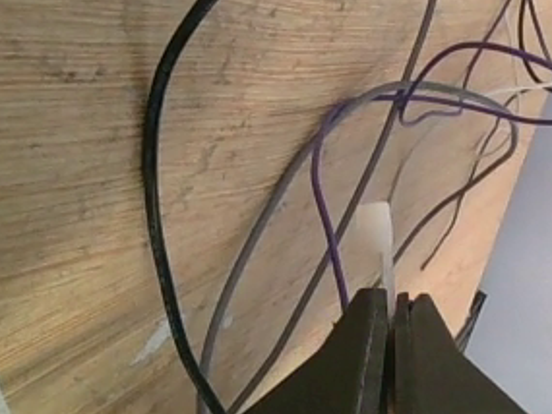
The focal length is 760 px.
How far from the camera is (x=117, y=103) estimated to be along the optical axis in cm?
13.5

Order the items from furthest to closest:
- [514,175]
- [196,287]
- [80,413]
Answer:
[514,175]
[196,287]
[80,413]

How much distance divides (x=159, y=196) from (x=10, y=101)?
0.158 feet

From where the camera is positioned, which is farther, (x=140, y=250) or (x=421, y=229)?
(x=421, y=229)

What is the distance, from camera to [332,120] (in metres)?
0.22

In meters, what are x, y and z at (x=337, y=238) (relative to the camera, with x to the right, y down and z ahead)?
(0.023, 0.011, 0.270)

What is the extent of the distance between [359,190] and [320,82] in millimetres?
74

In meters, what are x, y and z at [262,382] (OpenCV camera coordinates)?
(-0.004, 0.060, 0.261)

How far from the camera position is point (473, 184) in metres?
0.47

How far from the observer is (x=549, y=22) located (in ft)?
1.60

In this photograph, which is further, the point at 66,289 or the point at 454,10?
the point at 454,10

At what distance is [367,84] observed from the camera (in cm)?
23.7

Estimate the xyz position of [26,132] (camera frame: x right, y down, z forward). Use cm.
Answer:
(-3.7, -1.1, 11.9)

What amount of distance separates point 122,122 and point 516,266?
66.1cm

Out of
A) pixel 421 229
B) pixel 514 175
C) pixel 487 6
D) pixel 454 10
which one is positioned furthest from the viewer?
pixel 514 175

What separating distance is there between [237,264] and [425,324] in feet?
0.31

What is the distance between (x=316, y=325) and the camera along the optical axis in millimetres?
289

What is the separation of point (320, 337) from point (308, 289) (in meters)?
0.04

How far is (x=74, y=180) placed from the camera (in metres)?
0.13

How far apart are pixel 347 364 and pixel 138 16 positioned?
0.225 ft

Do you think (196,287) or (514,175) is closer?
(196,287)

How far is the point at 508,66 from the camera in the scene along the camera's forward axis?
1.384 feet

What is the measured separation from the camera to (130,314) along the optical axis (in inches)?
6.54
